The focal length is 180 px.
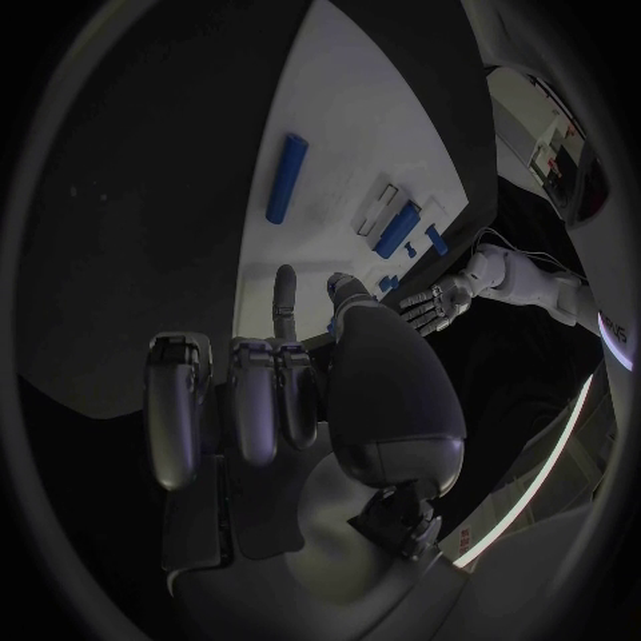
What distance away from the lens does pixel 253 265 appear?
0.531 feet

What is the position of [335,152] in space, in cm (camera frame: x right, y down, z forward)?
(1.5, -9.9, 11.1)

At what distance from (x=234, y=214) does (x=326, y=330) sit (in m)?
0.357

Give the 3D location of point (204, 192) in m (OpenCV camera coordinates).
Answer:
(-0.074, -0.068, 0.095)

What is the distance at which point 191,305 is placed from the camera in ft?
0.531

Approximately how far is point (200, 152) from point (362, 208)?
14.9cm

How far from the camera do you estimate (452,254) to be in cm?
49.5

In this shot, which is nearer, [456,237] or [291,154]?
[291,154]

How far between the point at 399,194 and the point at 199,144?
0.571 feet

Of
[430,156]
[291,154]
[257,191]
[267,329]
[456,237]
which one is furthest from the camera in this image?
[456,237]

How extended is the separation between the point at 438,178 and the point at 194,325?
0.338m

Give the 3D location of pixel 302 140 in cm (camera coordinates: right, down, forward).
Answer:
(-0.8, -8.6, 8.8)

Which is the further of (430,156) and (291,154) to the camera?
(430,156)

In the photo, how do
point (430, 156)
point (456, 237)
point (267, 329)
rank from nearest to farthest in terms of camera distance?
point (430, 156) → point (267, 329) → point (456, 237)

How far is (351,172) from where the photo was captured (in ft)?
0.429

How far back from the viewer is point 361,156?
4.76 inches

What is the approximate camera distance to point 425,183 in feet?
0.564

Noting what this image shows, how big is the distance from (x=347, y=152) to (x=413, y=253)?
19.4 centimetres

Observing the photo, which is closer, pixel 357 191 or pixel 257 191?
pixel 257 191

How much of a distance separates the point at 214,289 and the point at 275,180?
109 millimetres

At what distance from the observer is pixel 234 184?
10.2 centimetres

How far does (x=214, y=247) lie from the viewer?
0.131 m

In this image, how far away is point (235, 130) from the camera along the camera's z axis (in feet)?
0.248
